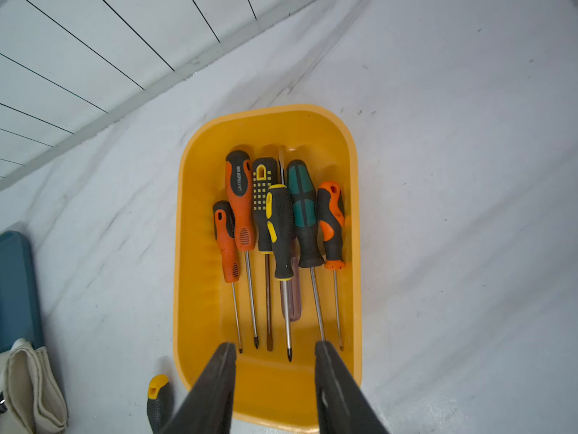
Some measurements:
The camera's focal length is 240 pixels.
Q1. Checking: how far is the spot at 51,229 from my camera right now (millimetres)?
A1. About 355 mm.

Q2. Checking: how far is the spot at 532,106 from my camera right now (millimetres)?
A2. About 220 mm.

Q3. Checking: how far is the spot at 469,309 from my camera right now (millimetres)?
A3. About 218 mm.

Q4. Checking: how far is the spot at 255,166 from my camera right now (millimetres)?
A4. About 242 mm.

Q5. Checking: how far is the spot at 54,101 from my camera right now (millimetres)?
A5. About 314 mm.

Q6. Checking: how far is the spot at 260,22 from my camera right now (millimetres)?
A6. About 295 mm.

